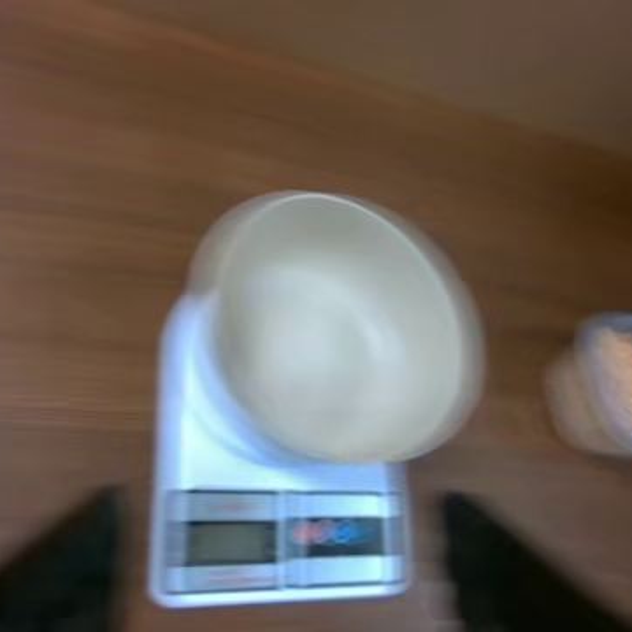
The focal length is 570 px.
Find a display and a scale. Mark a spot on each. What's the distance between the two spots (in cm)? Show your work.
Display: pixel (225, 543), depth ≈ 32.8 cm
Scale: pixel (280, 525), depth ≈ 34.2 cm
Gap in the image plane ≈ 3.1 cm
Depth gap = 34.2 - 32.8 = 1.4 cm
Straight-line distance = √(gap in the image plane² + depth gap²) = √(3.1² + 1.4²) = 3.4 cm
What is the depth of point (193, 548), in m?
0.321
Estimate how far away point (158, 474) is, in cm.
33.0
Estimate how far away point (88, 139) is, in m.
0.439
